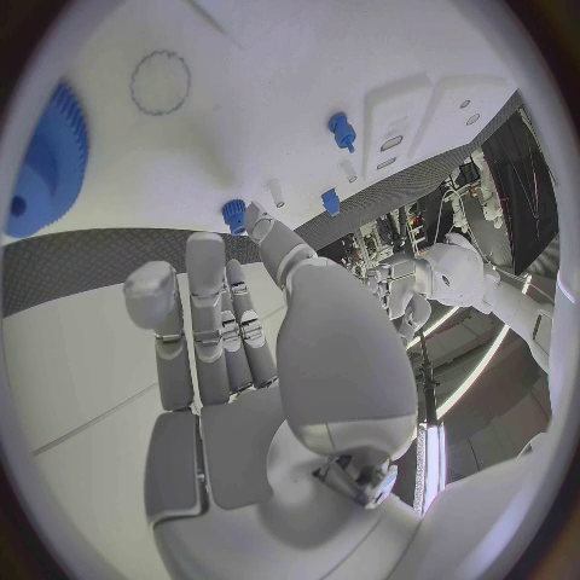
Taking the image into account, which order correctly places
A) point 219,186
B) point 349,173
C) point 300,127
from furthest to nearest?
point 349,173 → point 219,186 → point 300,127

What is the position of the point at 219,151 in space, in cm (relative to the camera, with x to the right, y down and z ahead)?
(-3.9, -6.5, 7.9)

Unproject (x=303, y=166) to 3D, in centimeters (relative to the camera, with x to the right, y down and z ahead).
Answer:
(1.6, -8.6, 12.6)

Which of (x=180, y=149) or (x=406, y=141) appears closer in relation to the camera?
(x=180, y=149)

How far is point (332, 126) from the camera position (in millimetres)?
87

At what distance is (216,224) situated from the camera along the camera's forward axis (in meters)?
0.155

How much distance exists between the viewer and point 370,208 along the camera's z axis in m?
0.362

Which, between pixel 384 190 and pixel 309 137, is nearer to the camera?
pixel 309 137

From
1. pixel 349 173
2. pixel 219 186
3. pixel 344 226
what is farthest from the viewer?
pixel 344 226

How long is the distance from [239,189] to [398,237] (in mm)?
773

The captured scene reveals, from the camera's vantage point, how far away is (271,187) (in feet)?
0.433

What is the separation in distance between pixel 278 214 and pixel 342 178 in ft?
0.287

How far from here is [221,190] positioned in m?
0.112

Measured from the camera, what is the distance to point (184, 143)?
0.201 feet

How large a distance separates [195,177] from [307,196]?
135mm

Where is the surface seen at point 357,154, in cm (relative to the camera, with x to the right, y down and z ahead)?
(6.9, -10.6, 12.9)

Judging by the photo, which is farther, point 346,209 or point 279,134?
point 346,209

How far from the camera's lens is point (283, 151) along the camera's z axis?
102 millimetres

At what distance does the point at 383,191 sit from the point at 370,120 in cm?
23.8

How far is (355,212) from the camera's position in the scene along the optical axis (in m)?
0.348

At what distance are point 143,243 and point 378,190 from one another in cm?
35.8

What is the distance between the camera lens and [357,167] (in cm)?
15.4

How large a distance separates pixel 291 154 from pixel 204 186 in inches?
2.62
